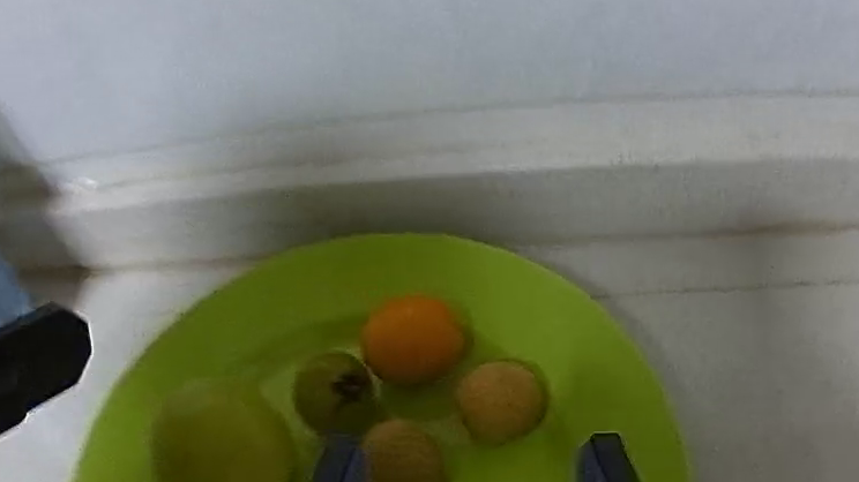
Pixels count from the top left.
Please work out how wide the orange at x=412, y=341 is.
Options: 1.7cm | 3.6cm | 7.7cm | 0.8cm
3.6cm
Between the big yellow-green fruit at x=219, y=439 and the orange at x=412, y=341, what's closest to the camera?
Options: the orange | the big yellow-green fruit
the big yellow-green fruit
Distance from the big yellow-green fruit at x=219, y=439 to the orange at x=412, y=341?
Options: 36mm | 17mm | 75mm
75mm
